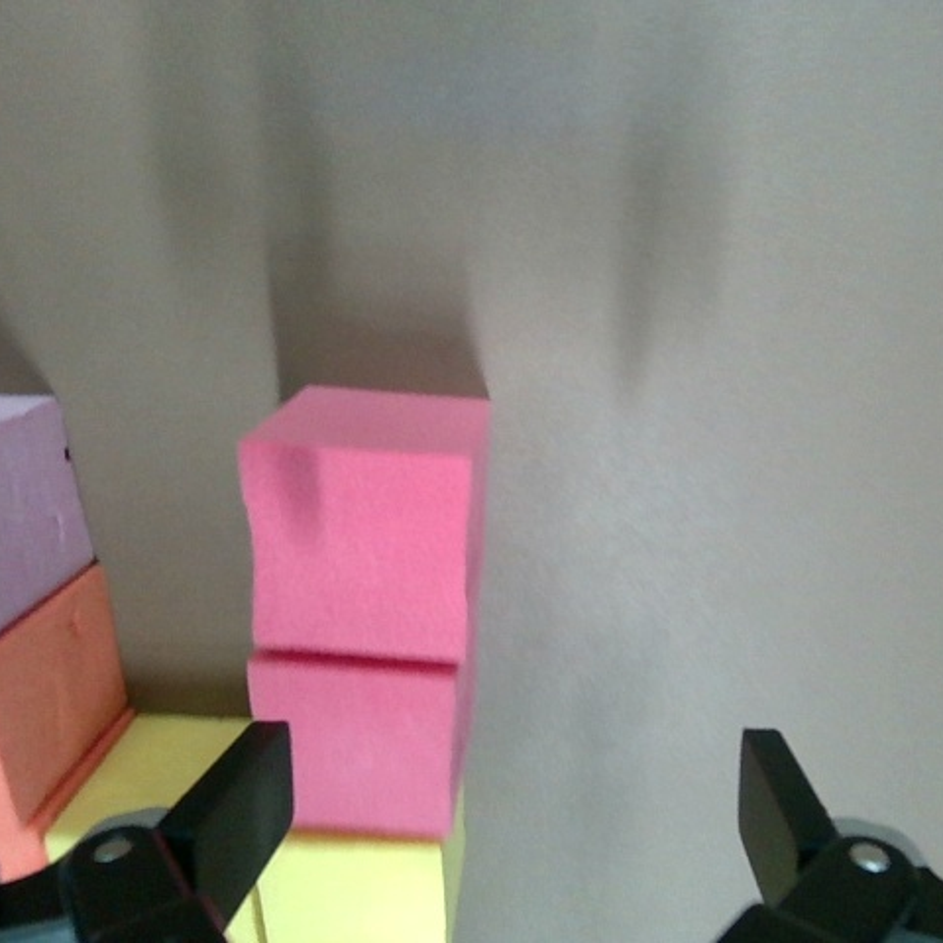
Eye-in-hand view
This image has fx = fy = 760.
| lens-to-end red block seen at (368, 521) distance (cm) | 18.8 |
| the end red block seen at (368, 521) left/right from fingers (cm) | left by 3.8 |
